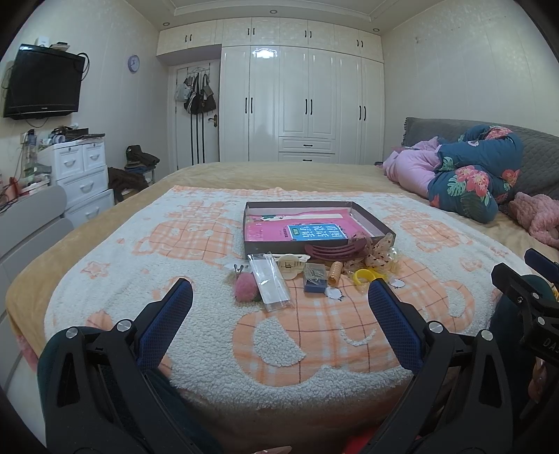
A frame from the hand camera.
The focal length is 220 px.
Using depth, how far is point (344,275) from point (220,116) in feet?
9.3 feet
Pick the nearer of the box at (370,218) and point (250,50).
the box at (370,218)
Find how much deeper point (338,122) is than point (216,386) in this image. [feet]
8.3 feet
depth of point (220,116)
[feet]
8.4 feet
depth from camera for point (237,74)
[feet]
7.7 feet
Please report the distance between the lens and point (344,275). [feet]
1.1 feet
distance camera point (209,70)
[feet]
8.7 feet
